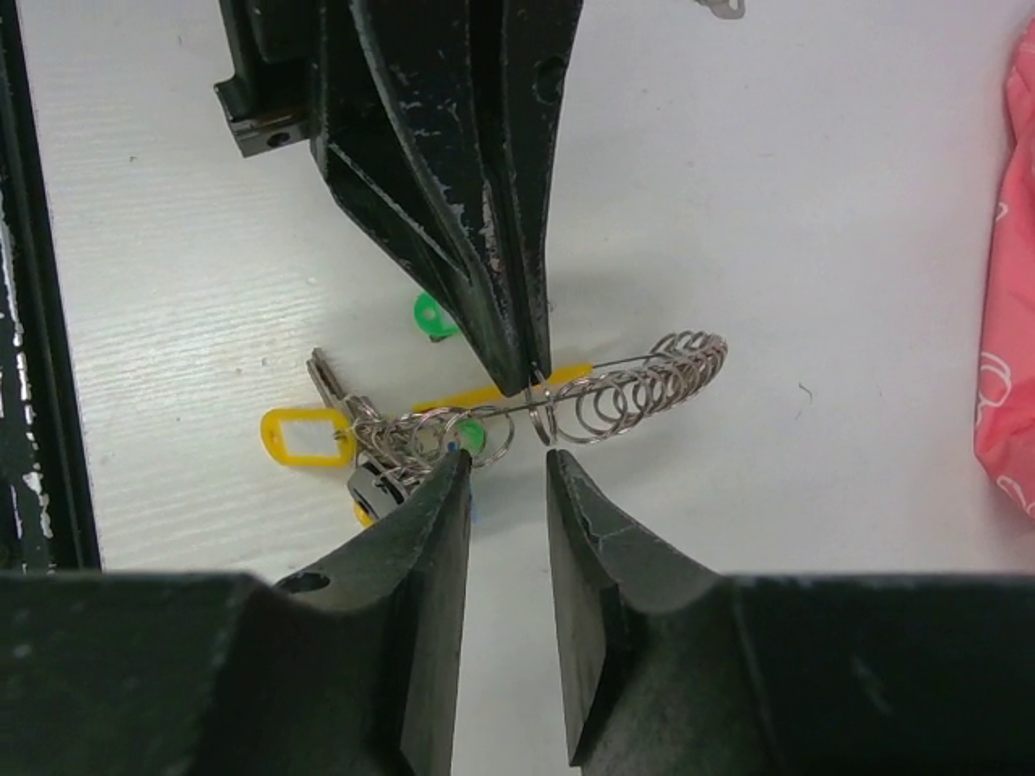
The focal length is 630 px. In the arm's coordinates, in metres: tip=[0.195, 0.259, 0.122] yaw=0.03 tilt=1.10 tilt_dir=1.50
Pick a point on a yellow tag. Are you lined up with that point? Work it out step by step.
Yellow tag: pixel (299, 437)
Spot straight below the gripper: (452, 485)
Error right in the picture ≈ -0.062 m
Error up in the picture ≈ 0.017 m
Picture right, in the arm's axes = (cos(yaw), sin(yaw)) = (cos(0.03), sin(0.03)) = (1.000, 0.030)
Picture up, in the arm's axes = (-sin(yaw), cos(yaw)) = (-0.030, 1.000)
Move = error right · picture right + error up · picture up = -0.062 · (1.000, 0.030) + 0.017 · (-0.030, 1.000) = (-0.063, 0.015) m
Goal = tip + move = (0.195, 0.259) + (-0.063, 0.015) = (0.132, 0.274) m
Length of the move = √((-0.063)² + 0.015²) = 0.065 m
Lined up (within 0.02 m)? 0.065 ≥ 0.02, so no
